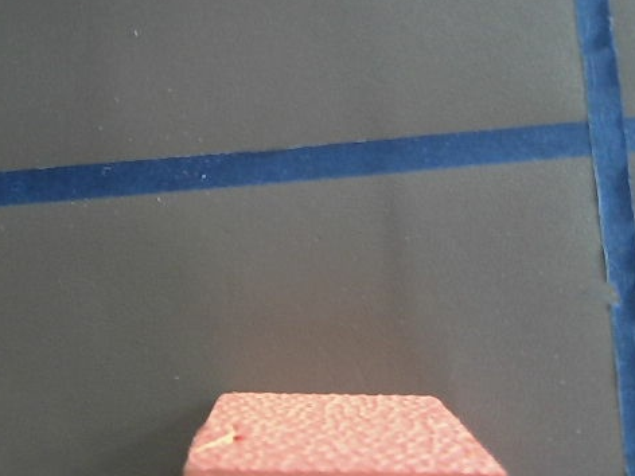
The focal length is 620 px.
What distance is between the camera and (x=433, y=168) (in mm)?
177

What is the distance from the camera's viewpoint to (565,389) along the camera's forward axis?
6.94 inches

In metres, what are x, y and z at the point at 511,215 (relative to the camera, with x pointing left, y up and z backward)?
(-0.054, 0.006, -0.177)

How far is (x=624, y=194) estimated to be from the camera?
0.178 metres

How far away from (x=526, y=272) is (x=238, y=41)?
0.104 metres

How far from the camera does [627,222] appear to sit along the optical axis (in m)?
0.178

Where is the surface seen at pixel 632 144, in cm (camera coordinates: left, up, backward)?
(-8.8, 2.6, -17.8)

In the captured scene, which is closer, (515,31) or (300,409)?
(300,409)

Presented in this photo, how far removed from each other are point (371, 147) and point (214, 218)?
4.9cm

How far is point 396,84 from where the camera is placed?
0.580 ft

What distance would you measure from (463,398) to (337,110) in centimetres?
8.7

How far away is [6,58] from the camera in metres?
0.174

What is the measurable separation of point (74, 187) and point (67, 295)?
3.0cm

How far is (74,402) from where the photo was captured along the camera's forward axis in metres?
0.172

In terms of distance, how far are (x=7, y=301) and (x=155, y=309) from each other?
0.042m

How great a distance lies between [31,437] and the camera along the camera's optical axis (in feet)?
0.563

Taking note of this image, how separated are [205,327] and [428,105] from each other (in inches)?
3.48

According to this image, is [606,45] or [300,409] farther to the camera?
[606,45]

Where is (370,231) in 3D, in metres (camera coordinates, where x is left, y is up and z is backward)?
(-0.015, 0.002, -0.176)

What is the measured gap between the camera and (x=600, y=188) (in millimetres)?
178
